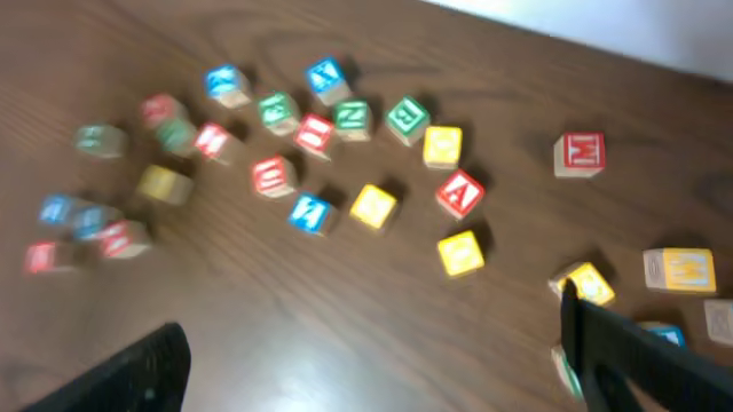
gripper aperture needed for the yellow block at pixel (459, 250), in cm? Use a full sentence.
The width of the yellow block at pixel (459, 250) is 3.2 centimetres.
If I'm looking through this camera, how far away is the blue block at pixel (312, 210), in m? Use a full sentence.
In camera coordinates, the blue block at pixel (312, 210) has a depth of 0.345 metres.
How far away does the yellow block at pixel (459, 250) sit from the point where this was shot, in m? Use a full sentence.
The camera is separated from the yellow block at pixel (459, 250) by 0.311 metres.
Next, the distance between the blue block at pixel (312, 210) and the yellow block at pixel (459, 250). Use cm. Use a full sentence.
The estimated distance from the yellow block at pixel (459, 250) to the blue block at pixel (312, 210) is 13.6 centimetres.
